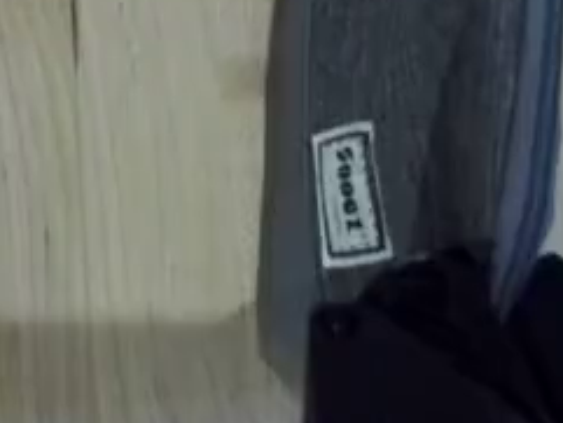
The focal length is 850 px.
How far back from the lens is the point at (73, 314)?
24.4 cm.
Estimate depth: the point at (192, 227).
25.9 cm.
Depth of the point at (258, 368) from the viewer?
25.4 cm.
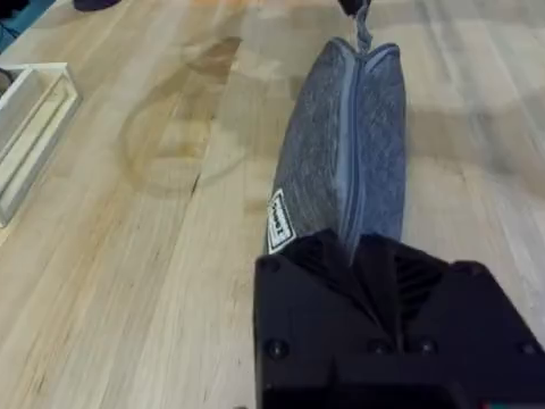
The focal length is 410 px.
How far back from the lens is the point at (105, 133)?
39.2 cm.
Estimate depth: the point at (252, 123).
39.1 cm.
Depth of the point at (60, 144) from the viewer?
38.3 cm.
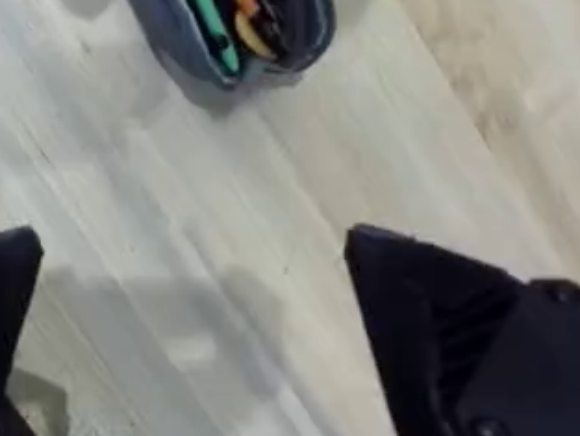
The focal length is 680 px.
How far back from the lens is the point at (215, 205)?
46.1 cm.
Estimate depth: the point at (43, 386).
42.3 cm.
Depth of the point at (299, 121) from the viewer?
48.1 cm.
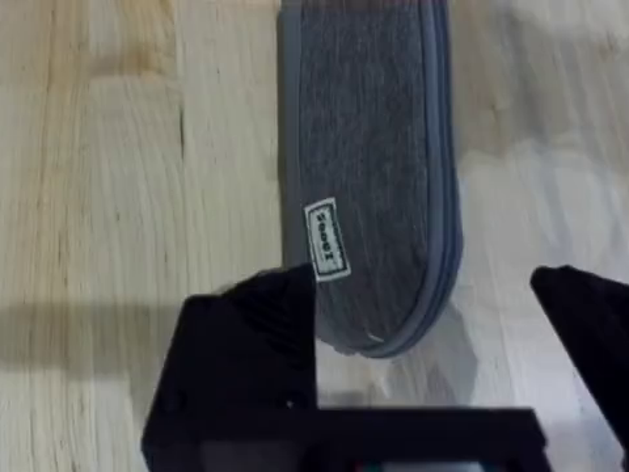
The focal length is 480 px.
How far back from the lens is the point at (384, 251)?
20.2 cm.
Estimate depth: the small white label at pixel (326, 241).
22.4 cm.
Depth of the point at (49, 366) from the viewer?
21.7 cm.
